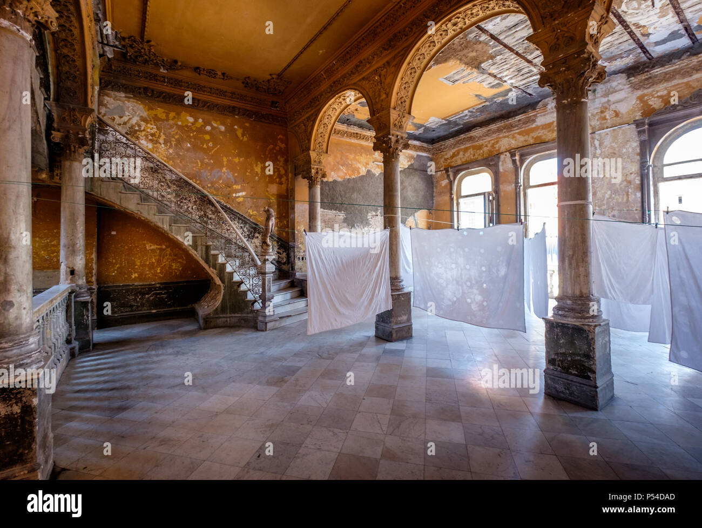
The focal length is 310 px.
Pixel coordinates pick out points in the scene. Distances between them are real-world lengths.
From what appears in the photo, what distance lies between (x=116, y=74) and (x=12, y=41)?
6.93 m

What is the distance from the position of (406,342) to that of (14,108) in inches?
239

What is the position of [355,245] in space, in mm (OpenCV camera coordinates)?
(85, -337, 5730)

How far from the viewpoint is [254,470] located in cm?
262

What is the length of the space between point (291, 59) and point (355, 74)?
1865mm

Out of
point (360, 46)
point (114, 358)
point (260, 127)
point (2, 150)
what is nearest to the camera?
point (2, 150)

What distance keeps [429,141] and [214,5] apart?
30.3 feet

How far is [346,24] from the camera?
650 centimetres

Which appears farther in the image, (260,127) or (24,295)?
(260,127)

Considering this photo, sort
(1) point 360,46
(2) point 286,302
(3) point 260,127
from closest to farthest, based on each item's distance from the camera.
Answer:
(1) point 360,46 → (2) point 286,302 → (3) point 260,127

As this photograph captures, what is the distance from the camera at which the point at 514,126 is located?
1040 centimetres

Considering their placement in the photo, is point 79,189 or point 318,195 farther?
point 318,195

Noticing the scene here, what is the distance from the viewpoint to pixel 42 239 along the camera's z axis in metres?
7.45

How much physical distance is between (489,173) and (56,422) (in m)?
12.9

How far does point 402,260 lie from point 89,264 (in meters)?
7.97

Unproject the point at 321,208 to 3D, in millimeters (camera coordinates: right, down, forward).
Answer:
(-1014, -1907, 10602)

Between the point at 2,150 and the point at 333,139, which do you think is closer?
the point at 2,150

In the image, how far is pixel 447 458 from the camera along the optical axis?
277 cm

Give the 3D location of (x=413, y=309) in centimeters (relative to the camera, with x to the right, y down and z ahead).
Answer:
(204, 146, 998)

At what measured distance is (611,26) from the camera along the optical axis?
12.7ft

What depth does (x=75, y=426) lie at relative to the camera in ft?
10.9

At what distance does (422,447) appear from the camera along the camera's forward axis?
9.59 feet

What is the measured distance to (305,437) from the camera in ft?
10.2
